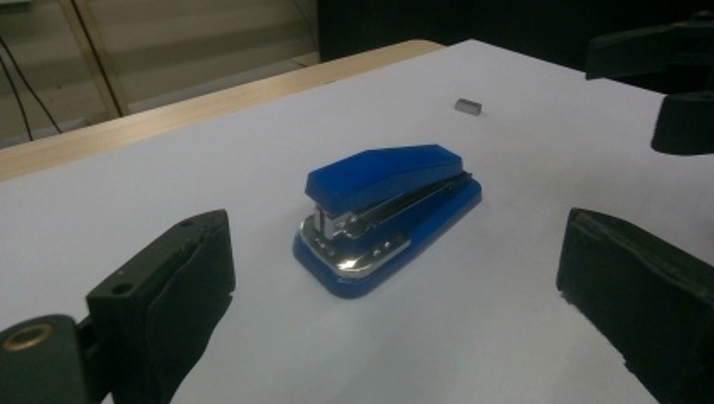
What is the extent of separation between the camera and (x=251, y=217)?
0.238 m

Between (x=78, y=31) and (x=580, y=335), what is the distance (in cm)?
143.3

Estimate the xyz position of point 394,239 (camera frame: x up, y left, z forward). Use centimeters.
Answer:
(-2.1, -2.1, 20.5)

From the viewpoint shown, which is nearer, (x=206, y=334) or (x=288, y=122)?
(x=206, y=334)

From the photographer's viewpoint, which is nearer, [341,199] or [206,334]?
[206,334]

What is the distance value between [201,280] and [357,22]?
4.422ft

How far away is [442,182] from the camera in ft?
0.775

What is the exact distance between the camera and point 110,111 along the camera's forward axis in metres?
1.247

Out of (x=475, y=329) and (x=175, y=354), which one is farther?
(x=475, y=329)

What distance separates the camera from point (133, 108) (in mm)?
1296

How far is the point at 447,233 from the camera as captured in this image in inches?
9.18

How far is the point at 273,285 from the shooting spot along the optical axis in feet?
0.649

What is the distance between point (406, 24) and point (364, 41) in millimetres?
225

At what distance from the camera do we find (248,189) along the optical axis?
261 millimetres

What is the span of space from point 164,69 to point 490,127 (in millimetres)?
1333

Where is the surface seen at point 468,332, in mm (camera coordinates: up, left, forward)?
(-65, -55, 181)

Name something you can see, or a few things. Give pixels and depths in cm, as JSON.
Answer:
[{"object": "stapler", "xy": [388, 212], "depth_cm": 20.8}]

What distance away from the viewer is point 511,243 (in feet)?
0.751
